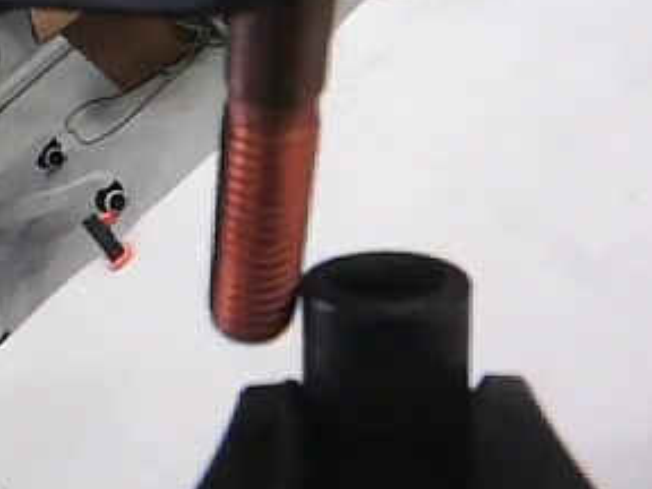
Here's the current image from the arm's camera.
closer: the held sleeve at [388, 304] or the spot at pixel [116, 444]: the held sleeve at [388, 304]
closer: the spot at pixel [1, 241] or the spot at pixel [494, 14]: the spot at pixel [494, 14]
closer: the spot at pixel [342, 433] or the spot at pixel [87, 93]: the spot at pixel [342, 433]
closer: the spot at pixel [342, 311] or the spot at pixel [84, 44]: the spot at pixel [342, 311]
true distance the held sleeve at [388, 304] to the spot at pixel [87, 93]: 113.2 inches
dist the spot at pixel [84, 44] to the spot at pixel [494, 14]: 78.2 inches
